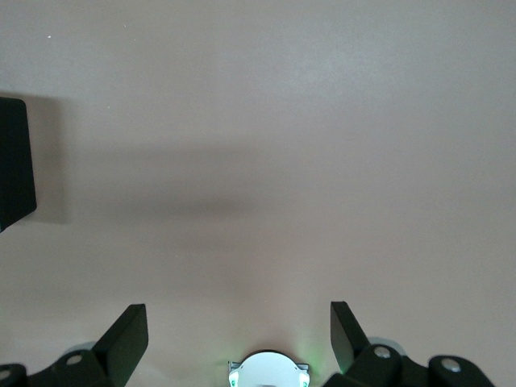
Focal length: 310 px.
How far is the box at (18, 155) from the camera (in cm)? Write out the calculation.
Physical span: about 22.7 cm
Edges: (18, 99), (18, 220)
Span in the image = 220 - 99 = 121 px
Distance from the camera = focal length * physical span / span in the image = 310 * 22.7 / 121 = 58.2 cm
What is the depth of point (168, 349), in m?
0.74
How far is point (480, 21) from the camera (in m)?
0.52
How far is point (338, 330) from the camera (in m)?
0.14
